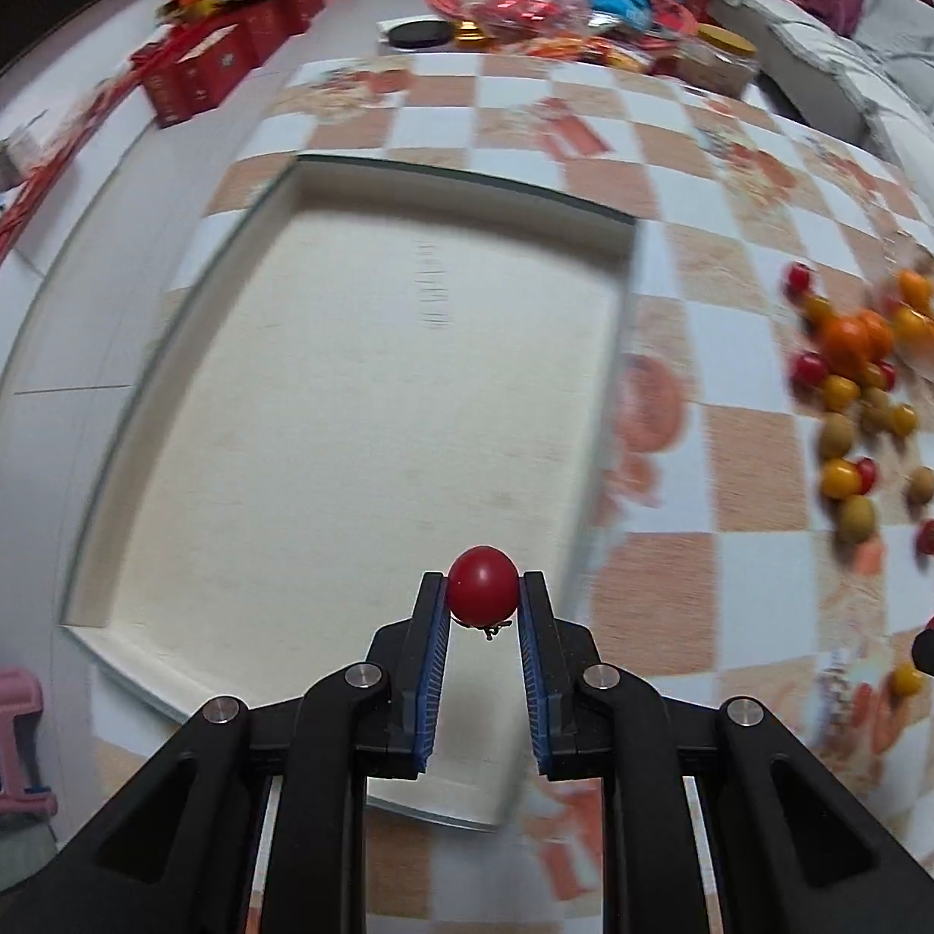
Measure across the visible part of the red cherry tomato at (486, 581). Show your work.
Physical size ≈ 2.2 cm
Opposite edges: (463, 626), (502, 551)
Size in pixels = √((502 − 463)² + (626 − 551)²) = 85 px
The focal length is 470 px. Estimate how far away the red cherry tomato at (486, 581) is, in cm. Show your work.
Depth = focal length × physical size ÷ size in pixels = 470 × 2.2 ÷ 85 = 12.2 cm
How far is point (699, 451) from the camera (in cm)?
21.3
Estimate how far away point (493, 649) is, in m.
0.18
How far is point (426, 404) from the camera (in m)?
0.21
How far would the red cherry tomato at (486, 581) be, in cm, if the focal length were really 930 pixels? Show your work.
Depth = focal length × physical size ÷ size in pixels = 930 × 2.2 ÷ 85 = 24.1 cm
